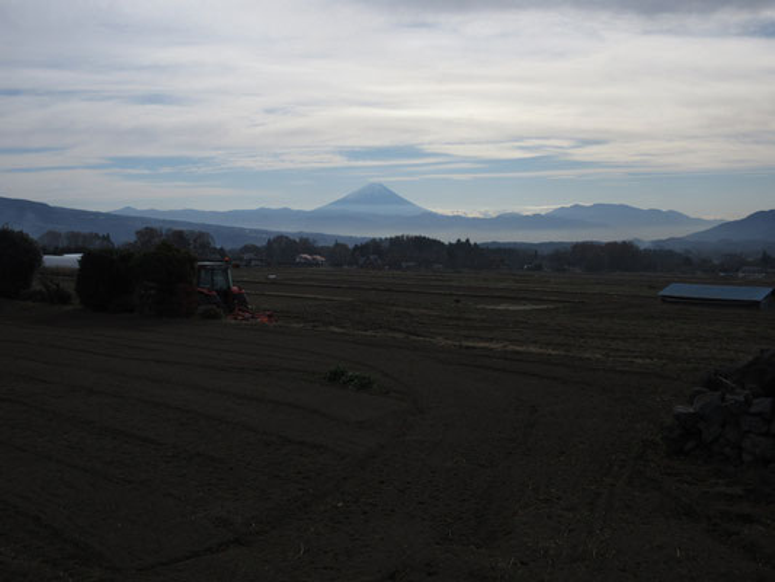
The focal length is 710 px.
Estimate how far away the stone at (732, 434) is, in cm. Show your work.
Opposite edges: (734, 424), (734, 444)
Physical size ≈ 28.0 cm
Apparent size = 444 - 424 = 20 px
Depth = focal length · physical size / apparent size = 710 · 28.0 / 20 = 994.0 cm
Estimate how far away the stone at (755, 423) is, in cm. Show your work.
Opposite edges: (740, 421), (769, 427)
Physical size ≈ 39.8 cm
Apparent size = √((769 - 740)² + (427 - 421)²) = 30 px
Depth = focal length · physical size / apparent size = 710 · 39.8 / 30 = 941.9 cm
